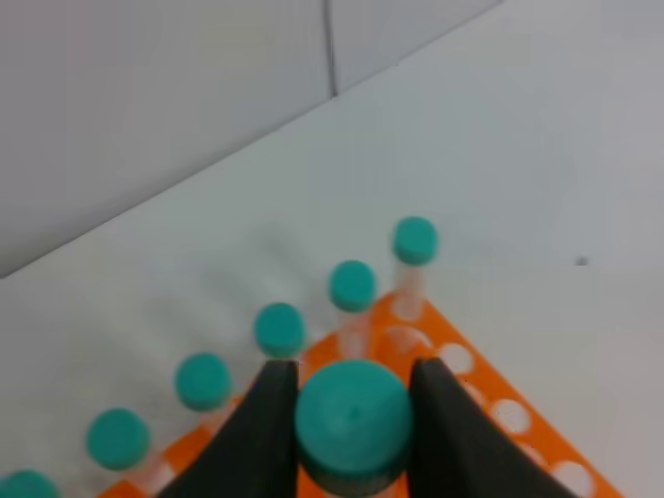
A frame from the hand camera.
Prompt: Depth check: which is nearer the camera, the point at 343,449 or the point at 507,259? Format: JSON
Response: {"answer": "point at 343,449"}

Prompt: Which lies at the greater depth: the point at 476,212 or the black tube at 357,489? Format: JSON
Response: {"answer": null}

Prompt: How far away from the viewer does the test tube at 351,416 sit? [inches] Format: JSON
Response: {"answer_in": 4.1}

